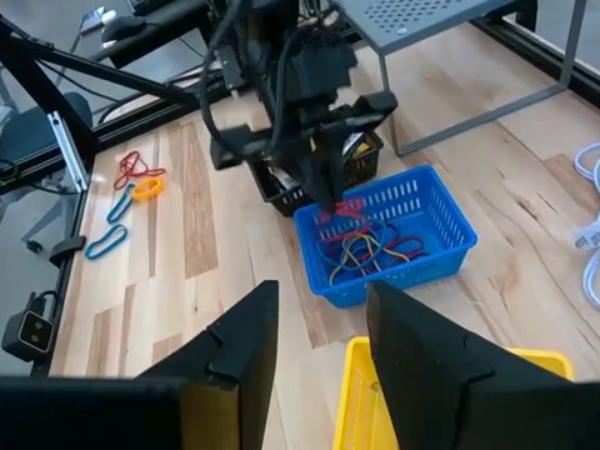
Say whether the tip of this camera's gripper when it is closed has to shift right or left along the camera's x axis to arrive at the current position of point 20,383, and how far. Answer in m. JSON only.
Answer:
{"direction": "left", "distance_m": 0.030}

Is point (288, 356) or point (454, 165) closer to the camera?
point (288, 356)

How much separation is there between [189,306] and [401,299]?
42.2 centimetres

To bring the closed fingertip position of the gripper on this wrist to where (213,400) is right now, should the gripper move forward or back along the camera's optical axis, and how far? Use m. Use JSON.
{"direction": "back", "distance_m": 0.064}

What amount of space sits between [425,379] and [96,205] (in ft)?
2.324

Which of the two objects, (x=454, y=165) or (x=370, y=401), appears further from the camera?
(x=454, y=165)

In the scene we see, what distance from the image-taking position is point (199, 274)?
1.655ft

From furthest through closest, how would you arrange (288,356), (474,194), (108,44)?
(108,44) > (474,194) > (288,356)

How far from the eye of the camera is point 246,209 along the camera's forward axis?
1.825 feet

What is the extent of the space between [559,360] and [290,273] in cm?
26.7

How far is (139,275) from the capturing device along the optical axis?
53.5 centimetres

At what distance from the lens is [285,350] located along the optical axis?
15.92 inches

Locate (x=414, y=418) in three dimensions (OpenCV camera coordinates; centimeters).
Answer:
(2.1, 3.6, 7.6)

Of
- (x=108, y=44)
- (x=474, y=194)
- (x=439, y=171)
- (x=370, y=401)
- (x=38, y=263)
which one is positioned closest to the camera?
(x=370, y=401)

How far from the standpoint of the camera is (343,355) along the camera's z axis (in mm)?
385

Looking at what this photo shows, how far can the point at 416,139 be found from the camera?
1.791ft

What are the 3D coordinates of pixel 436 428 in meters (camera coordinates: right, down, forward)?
(0.023, 0.034, 0.067)

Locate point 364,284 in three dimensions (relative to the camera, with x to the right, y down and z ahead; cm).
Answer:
(5.8, 5.4, 37.2)

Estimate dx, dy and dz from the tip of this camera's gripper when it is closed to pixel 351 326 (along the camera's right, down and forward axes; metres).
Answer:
(0.044, 0.081, 0.292)

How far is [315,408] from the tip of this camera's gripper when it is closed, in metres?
0.290

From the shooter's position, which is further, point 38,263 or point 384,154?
point 38,263

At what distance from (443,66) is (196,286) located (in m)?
0.493

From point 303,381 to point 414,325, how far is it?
32.8cm

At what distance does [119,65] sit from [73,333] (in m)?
0.776

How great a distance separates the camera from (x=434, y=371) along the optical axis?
0.067m

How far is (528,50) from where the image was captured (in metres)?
0.575

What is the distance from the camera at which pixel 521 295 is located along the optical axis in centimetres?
37.2
